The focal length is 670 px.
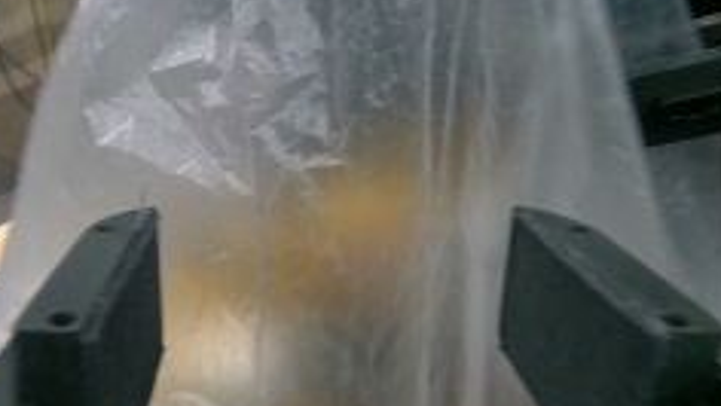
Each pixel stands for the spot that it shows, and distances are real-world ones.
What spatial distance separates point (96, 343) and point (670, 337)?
60 mm

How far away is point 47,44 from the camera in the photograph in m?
1.542

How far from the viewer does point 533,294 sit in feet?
0.337

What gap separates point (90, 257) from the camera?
0.084 meters

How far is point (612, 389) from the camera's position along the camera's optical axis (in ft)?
0.269

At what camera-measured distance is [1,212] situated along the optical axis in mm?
1630

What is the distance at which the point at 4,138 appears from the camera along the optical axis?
5.901 feet

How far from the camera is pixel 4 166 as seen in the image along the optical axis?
1.815 metres

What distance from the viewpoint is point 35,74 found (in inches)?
60.73

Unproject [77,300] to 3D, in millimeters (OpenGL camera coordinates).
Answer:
(-33, -11, -73)

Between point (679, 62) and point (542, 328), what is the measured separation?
0.445 feet

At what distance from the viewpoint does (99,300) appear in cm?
7.4

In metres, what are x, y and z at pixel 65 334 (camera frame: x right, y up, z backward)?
(-0.031, -0.014, -0.066)

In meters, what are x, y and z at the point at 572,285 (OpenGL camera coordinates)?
(0.027, -0.011, -0.091)
